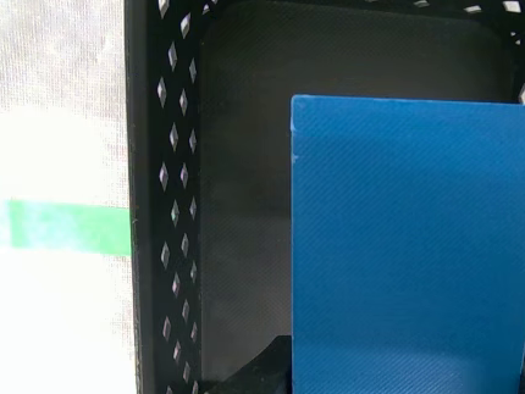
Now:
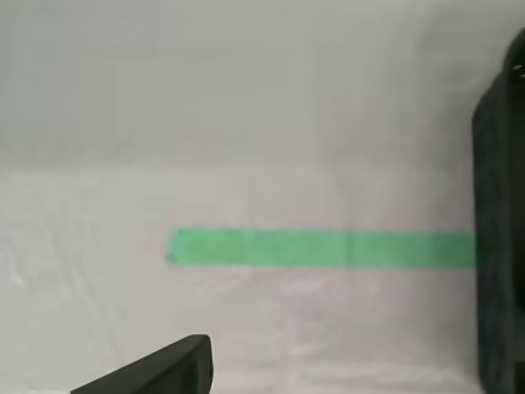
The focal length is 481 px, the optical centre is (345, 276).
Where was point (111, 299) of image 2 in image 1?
out of view
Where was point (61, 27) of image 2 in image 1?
out of view
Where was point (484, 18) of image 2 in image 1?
out of view
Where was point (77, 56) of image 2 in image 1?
out of view
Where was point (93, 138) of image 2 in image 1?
out of view
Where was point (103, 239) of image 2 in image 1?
out of view
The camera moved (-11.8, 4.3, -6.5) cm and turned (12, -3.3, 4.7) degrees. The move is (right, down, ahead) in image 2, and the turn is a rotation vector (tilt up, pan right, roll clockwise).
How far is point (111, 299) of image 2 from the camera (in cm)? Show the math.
Match in image 1: out of view, so can't triangulate
Depth ≈ 24.8 cm
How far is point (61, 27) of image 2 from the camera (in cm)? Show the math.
Match in image 1: out of view, so can't triangulate
Depth ≈ 24.7 cm
